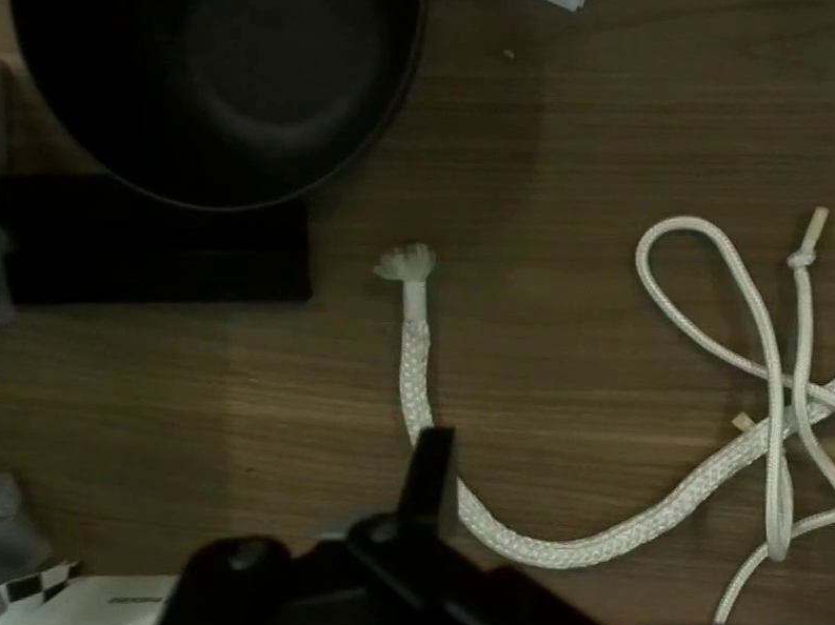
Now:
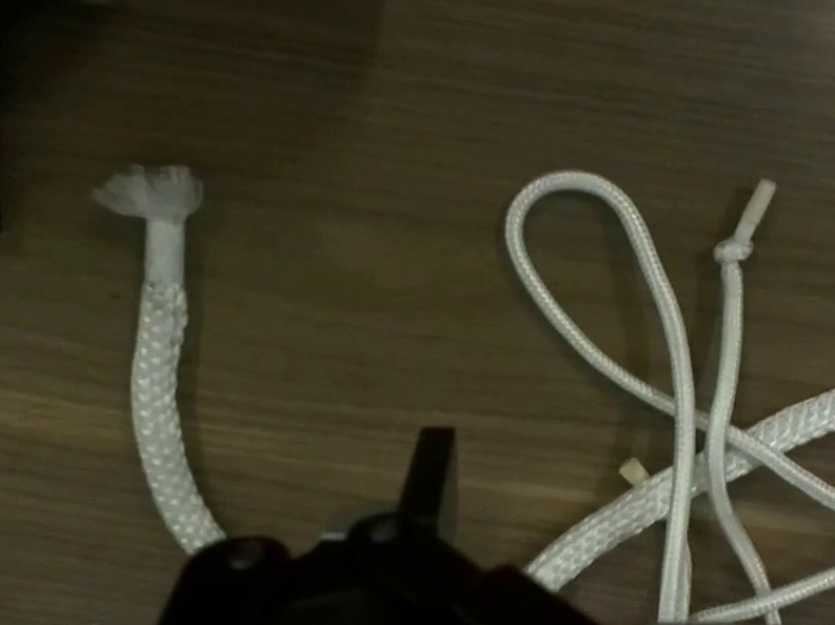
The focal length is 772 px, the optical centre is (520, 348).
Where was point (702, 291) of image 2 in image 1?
[781, 290]
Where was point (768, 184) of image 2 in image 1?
[822, 210]
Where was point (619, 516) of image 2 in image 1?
[734, 452]
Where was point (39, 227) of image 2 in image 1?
[335, 291]
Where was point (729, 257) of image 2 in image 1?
[798, 264]
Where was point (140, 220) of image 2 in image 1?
[399, 281]
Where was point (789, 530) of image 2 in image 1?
out of view
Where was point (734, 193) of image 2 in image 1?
[799, 217]
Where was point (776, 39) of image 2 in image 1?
[820, 106]
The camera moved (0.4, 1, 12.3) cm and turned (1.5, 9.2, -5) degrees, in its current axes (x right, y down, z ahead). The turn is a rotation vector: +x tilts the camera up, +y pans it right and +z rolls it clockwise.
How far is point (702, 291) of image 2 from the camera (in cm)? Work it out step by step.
In image 1: (781, 290)
Lens distortion: small
Without the rotation = (781, 290) rotated by (-1.5, -9.2, 5) degrees = (652, 329)
Disparity in x = 652 - 702 = -50 px
Pixels from centre = 652 - 520 = 132 px
Depth = (focal length * move right - pixels from centre * move ahead) / disparity = (772 * 0.4 - 132 * 12.3) / (-50) = (308.8 - 1623.6) / (-50) = -1314.8 / (-50) = 26.3 cm
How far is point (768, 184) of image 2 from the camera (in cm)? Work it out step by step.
In image 1: (822, 210)
Lens distortion: small
Without the rotation = (822, 210) rotated by (-1.5, -9.2, 5) degrees = (695, 257)
Disparity in x = 695 - 768 = -73 px
Pixels from centre = 695 - 520 = 175 px
Depth = (focal length * move right - pixels from centre * move ahead) / disparity = (772 * 0.4 - 175 * 12.3) / (-73) = (308.8 - 2152.5) / (-73) = -1843.7 / (-73) = 25.3 cm
